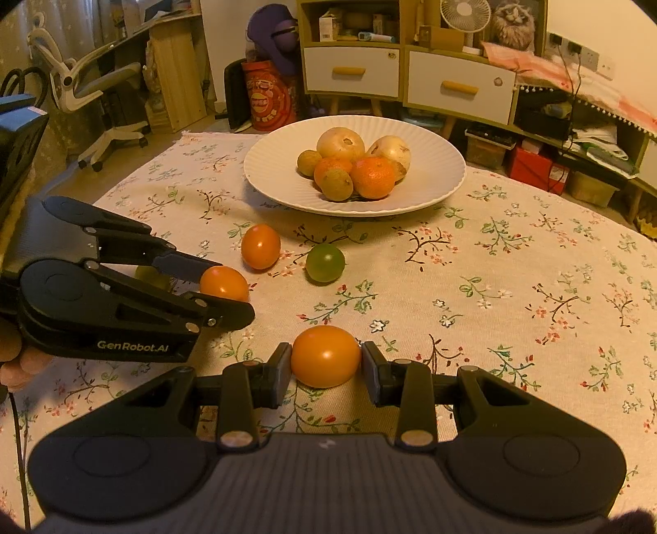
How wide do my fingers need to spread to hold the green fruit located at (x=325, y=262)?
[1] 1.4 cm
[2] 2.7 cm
[2]
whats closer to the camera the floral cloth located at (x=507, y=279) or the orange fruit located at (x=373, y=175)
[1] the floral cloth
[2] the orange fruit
[1]
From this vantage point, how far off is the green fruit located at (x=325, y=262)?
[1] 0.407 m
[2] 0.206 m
[2]
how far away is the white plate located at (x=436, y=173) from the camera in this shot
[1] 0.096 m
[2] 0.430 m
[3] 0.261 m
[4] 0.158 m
[3]
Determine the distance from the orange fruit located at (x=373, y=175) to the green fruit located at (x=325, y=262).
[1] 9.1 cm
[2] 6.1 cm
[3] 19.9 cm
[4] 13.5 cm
[1]
